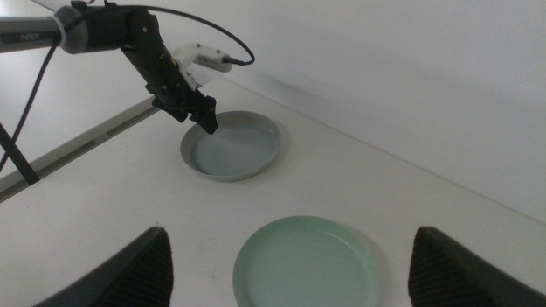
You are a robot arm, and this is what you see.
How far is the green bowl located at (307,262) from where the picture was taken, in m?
0.535 meters.
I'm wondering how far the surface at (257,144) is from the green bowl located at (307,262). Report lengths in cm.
25.8 centimeters.
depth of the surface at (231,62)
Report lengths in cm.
69.4 centimeters.
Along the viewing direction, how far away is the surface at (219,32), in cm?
82.7 centimeters.
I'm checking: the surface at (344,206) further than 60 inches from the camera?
No.
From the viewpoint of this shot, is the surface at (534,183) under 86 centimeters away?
Yes.
